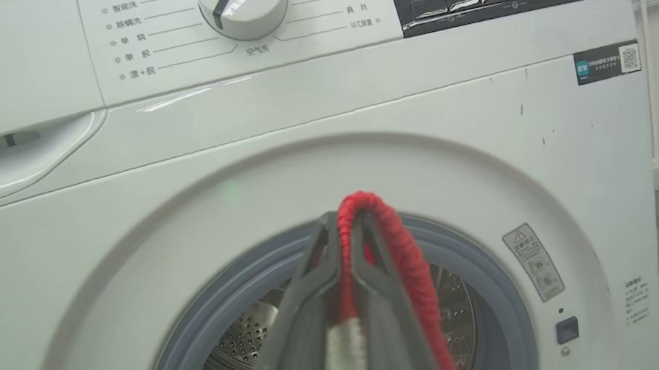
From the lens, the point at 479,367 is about 14.7 inches away.
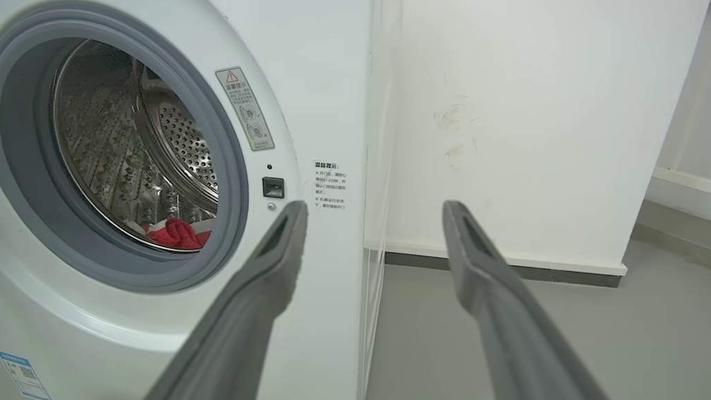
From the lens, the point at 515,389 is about 2.5 inches away.
